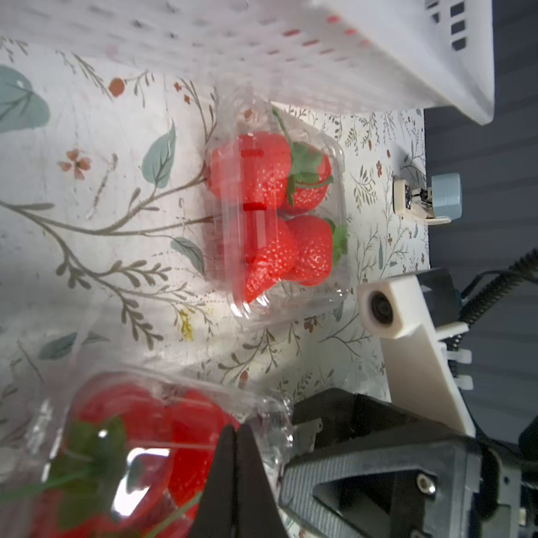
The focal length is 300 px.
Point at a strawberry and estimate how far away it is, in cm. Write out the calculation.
Pixel: (322, 241)
Edges: (313, 285), (318, 217)
Apparent size = sqrt((318 - 313)**2 + (285 - 217)**2) = 68 px
Actual size ~ 3.6 cm
Depth = focal length * actual size / apparent size = 300 * 3.6 / 68 = 15.9 cm
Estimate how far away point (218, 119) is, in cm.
16.6
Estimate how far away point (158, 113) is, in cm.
14.0
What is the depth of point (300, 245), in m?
0.16
